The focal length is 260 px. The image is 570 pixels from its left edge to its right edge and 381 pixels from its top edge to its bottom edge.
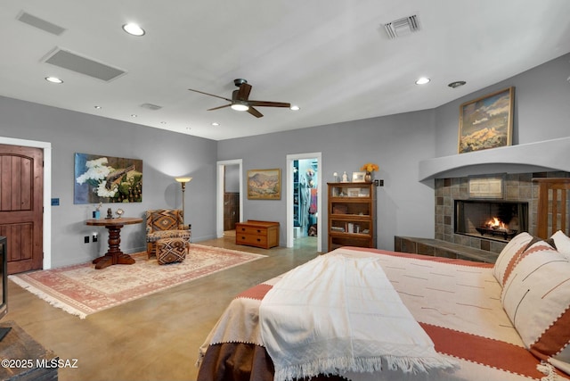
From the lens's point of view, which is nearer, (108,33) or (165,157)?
(108,33)

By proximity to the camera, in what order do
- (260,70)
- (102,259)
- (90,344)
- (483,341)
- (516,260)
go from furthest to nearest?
(102,259), (260,70), (90,344), (516,260), (483,341)

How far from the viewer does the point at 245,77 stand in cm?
320

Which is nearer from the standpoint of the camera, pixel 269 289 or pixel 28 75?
pixel 269 289

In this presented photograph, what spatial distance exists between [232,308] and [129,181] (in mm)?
4881

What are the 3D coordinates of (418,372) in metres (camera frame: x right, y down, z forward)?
(0.49, 0.67, 0.97)

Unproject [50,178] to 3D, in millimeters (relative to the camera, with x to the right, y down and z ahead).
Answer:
(-3896, -192, 4324)

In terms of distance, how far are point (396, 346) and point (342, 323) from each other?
232 mm

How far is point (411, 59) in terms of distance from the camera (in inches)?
110

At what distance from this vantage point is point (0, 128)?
3875 millimetres

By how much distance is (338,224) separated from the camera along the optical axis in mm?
5336

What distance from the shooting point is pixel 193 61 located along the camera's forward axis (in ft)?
9.30

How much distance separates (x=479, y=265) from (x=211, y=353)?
2264 millimetres

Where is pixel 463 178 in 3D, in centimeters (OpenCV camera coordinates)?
(270, -17, 394)

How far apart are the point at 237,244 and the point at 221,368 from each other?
4.95 meters

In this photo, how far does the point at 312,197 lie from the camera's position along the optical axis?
794cm

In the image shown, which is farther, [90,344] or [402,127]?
[402,127]

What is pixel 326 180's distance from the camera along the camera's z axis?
5.55m

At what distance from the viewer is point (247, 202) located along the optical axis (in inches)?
265

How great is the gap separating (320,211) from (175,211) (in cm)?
319

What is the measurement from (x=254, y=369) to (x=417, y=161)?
14.5 feet

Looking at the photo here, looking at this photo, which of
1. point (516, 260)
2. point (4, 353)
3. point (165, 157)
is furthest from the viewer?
point (165, 157)

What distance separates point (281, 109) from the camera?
4449mm
